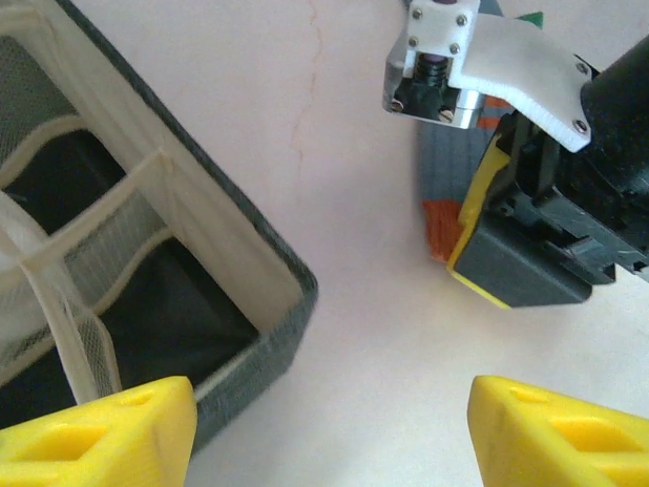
Straight-line distance, the divided box near column 235, row 262 to the surface at column 258, row 232, in meters? Answer in a sentence.
Between the divided box near column 235, row 262 and the surface at column 258, row 232, the distance is 0.041 meters.
What's the range from the camera to the divided box near column 235, row 262, in meters? Answer in a sentence.
The divided box near column 235, row 262 sits 0.161 meters from the camera.
Tell me which of the surface at column 582, row 287 and the surface at column 258, row 232 sits nearer to the lens. Answer in a sentence.
From the camera's viewpoint, the closer of the surface at column 582, row 287 and the surface at column 258, row 232 is the surface at column 258, row 232.
What's the camera's distance to the surface at column 244, row 230, in meters? Answer in a sentence.
In this image, the depth of the surface at column 244, row 230 is roughly 0.133 meters.
